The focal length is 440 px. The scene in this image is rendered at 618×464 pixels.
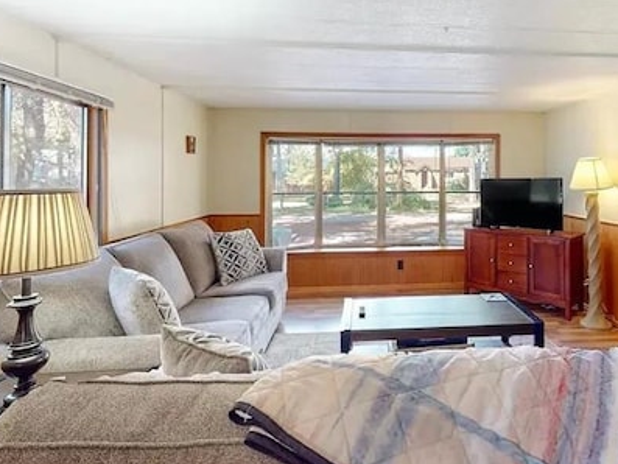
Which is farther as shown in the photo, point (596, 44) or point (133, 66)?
point (133, 66)

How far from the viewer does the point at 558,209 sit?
4057mm

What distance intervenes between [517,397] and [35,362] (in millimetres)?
1368

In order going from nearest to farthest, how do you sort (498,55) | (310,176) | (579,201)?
(498,55) < (579,201) < (310,176)

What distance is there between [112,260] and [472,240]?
134 inches

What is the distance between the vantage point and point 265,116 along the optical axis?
5115 mm

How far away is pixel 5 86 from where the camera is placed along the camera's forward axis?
2482 mm

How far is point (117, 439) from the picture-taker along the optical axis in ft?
2.74

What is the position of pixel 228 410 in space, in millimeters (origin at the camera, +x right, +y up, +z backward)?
(-139, -321, -866)

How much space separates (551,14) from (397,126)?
3.03 metres

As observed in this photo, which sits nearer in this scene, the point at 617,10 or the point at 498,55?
the point at 617,10

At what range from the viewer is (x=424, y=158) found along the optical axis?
16.7 feet

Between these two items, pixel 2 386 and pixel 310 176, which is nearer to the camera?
pixel 2 386

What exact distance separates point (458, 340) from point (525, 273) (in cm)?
184

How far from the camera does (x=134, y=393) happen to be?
0.94 meters

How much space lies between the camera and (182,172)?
4.55m

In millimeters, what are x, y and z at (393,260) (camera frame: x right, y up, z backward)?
(979, -322, -4995)

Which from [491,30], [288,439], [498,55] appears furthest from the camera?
[498,55]

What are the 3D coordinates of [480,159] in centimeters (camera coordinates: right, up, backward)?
(209, 88, -507)

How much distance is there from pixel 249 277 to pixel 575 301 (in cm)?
301

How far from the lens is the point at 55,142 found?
294 cm

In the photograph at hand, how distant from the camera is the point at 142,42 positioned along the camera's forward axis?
2.78m

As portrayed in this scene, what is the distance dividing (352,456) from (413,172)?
4.67 meters
